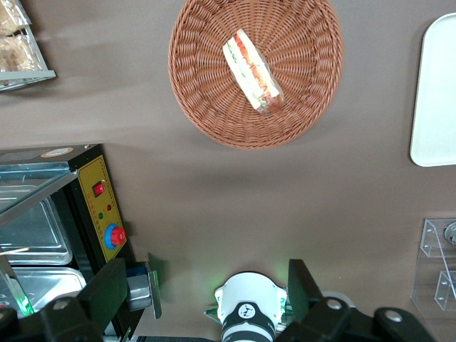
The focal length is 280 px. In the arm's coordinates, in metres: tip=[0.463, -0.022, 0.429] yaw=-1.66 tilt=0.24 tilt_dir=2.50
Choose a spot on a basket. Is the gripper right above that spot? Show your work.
Basket: pixel (296, 35)
Where the gripper would land: (249, 125)
Gap right in the image ~ 0.080 m
Gap up in the image ~ 0.159 m
Image right, in the arm's axes = (cos(yaw), sin(yaw)) = (cos(-1.66), sin(-1.66)) = (-0.089, -0.996)
Image up, in the arm's axes = (-sin(yaw), cos(yaw)) = (0.996, -0.089)
Move = gap right * image right + gap up * image up = 0.080 * (-0.089, -0.996) + 0.159 * (0.996, -0.089) = (0.151, -0.094) m
New position = tip + move = (0.463, -0.022) + (0.151, -0.094) = (0.614, -0.116) m
Length of the move = sqrt(0.151**2 + (-0.094)**2) = 0.178 m
Lined up (within 0.02 m)? 0.178 >= 0.02, so no
